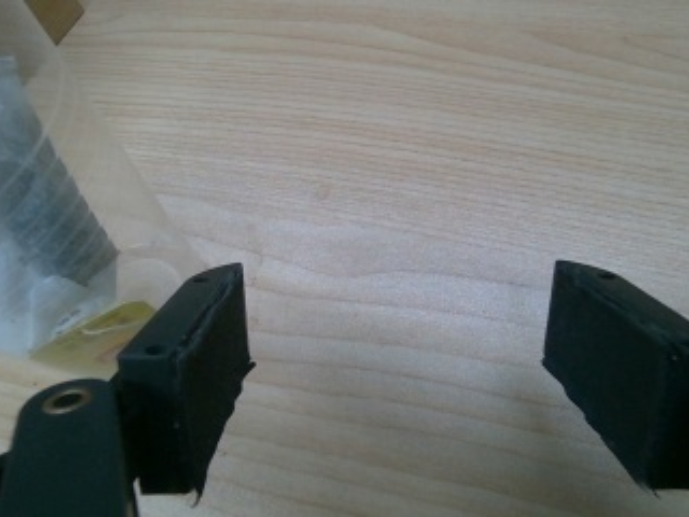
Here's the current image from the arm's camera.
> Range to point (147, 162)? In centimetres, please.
Somewhere near 17.7 centimetres.
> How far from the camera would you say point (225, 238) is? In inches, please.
6.0 inches from the camera.
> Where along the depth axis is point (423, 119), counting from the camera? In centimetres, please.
About 16.3 centimetres from the camera.
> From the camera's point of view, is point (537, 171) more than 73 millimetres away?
yes
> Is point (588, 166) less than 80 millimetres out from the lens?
no
